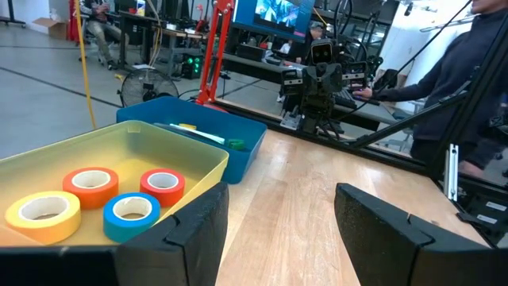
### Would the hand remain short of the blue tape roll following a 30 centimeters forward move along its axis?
no

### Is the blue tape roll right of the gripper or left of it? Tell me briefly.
Looks like left.

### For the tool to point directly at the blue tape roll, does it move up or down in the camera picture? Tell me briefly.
Direction: down.

